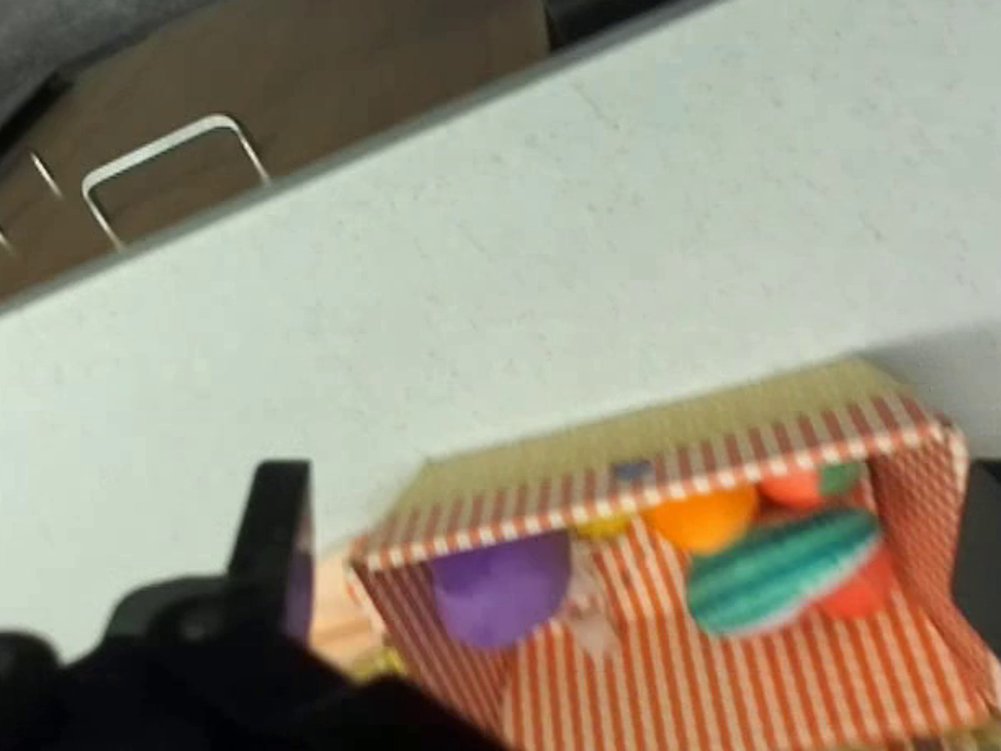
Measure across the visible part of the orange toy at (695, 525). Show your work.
Actual span ≈ 4.7 cm
Edges: (659, 534), (756, 512)
Span in the image = √((756 - 659)² + (534 - 512)²) = 99 px
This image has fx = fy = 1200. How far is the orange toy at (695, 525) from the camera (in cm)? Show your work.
Depth = focal length · actual span / span in the image = 1200 · 4.7 / 99 = 57.0 cm
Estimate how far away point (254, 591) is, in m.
0.124
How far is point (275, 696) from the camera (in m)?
0.101
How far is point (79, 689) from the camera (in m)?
0.112
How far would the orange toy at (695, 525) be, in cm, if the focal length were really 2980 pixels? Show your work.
Depth = focal length · actual span / span in the image = 2980 · 4.7 / 99 = 141.5 cm
